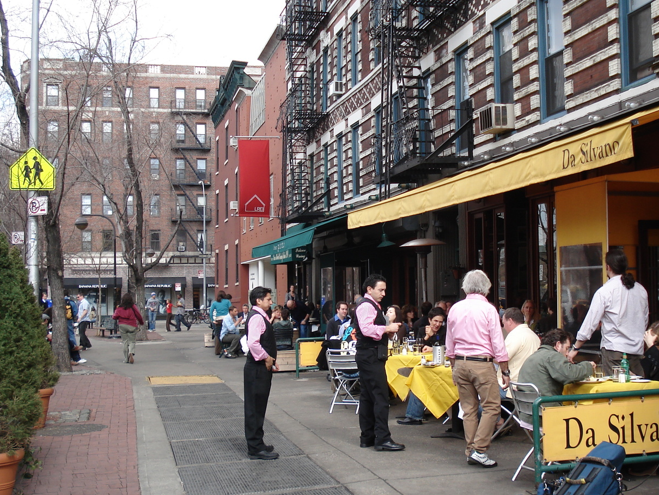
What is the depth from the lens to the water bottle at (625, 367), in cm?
698.0
